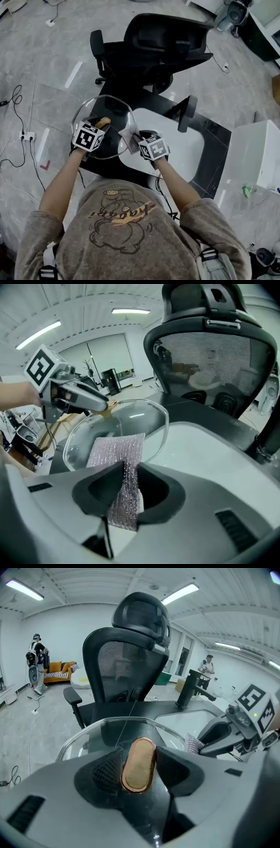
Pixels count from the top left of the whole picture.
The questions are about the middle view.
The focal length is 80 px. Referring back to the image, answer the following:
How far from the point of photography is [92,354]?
96.59 inches

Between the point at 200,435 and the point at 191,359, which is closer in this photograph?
the point at 200,435

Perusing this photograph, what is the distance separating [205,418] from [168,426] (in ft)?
0.34

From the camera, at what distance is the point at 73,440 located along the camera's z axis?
226mm

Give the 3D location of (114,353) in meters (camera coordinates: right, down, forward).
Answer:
(-1.087, -3.124, 2.854)

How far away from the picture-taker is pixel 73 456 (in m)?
0.18

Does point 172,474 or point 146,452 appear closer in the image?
point 172,474

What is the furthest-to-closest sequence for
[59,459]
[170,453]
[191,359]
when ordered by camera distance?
[191,359] → [59,459] → [170,453]

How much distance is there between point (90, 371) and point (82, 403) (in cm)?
364.8

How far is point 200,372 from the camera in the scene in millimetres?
247

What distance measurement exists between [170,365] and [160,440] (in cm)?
28.8

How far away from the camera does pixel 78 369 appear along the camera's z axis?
2442mm

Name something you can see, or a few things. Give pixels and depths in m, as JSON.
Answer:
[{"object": "silvery scrubbing cloth", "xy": [117, 447], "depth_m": 0.121}]

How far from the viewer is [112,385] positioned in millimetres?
3169

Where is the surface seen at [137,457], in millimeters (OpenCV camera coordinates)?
(-4, 46, 108)

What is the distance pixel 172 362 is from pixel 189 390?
5.72 inches

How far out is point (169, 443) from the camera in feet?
0.53

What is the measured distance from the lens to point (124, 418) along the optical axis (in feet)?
0.84
